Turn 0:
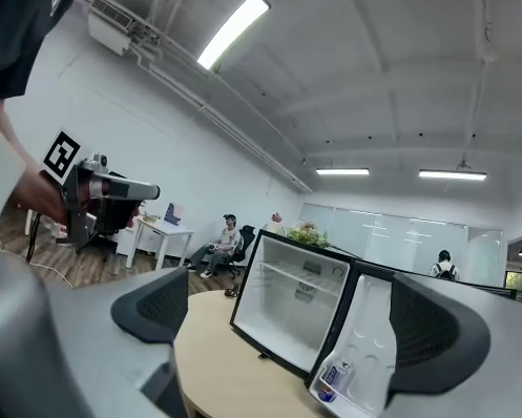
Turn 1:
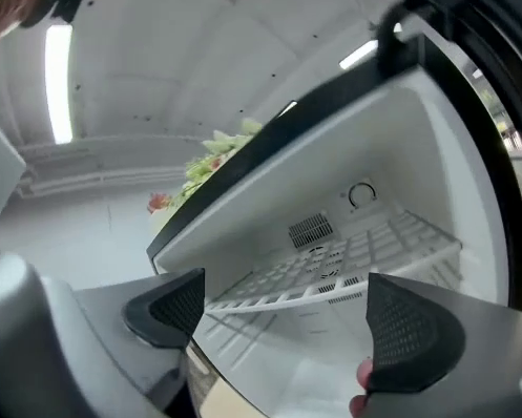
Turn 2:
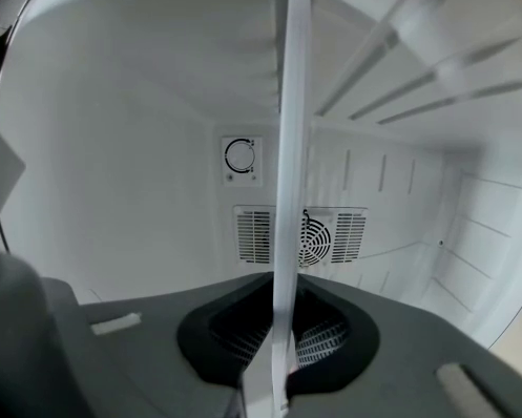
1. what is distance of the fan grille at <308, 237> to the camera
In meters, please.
0.23
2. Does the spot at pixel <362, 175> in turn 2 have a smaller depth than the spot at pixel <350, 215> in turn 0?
yep
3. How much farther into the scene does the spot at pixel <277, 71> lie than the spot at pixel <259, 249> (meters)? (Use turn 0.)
1.67
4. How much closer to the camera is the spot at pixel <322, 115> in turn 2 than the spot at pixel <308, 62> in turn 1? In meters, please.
2.25
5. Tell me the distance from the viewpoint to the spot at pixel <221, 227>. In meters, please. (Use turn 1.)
0.20
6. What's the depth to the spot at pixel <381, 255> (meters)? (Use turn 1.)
0.13
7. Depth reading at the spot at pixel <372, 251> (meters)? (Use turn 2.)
0.23
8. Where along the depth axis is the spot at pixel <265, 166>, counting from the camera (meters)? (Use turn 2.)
0.21
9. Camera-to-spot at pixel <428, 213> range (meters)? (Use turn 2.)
0.19
